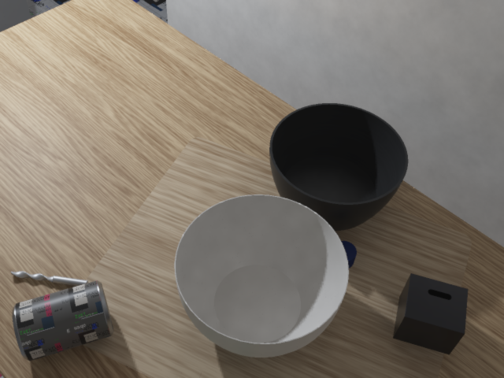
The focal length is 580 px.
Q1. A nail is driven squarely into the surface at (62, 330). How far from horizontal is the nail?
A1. 42 deg

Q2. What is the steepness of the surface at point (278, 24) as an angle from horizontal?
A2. 90 deg

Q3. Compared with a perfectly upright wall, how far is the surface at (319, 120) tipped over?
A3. 10 deg

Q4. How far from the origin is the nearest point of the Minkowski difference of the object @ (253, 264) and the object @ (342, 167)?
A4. 25mm

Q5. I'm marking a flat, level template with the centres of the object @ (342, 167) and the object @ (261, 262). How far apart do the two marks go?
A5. 237mm

